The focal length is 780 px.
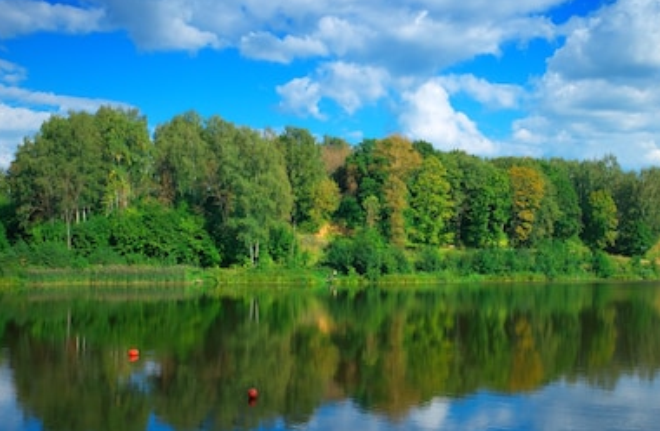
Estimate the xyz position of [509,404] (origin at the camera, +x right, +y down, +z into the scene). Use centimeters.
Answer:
(496, 521, 2106)

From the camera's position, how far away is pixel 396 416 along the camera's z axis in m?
19.7

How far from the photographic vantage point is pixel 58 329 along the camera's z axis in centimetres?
3700

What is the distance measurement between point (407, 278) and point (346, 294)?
656 inches

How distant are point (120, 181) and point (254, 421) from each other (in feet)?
208

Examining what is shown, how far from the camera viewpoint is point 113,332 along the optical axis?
118 ft

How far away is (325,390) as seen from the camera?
2315 cm

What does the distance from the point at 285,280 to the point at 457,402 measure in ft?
170

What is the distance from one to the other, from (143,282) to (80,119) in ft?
57.5

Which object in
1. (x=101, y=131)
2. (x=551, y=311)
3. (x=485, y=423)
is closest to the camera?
(x=485, y=423)

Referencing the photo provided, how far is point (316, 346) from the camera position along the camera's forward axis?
32.1 meters

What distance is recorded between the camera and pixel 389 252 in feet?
258

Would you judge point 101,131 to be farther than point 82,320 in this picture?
Yes

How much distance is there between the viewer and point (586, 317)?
43513 millimetres

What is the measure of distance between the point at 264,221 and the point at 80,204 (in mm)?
16907

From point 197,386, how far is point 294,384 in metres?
2.91

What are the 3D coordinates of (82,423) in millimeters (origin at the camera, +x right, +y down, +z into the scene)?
(-5966, 5032, 19182)

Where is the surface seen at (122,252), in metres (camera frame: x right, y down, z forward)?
(-19.03, 3.52, 73.75)

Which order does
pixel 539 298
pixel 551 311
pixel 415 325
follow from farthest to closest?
pixel 539 298 → pixel 551 311 → pixel 415 325

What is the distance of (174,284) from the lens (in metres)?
69.6

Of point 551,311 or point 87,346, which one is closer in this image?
point 87,346

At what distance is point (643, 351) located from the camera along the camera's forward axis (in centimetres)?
3054

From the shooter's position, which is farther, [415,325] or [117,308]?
[117,308]
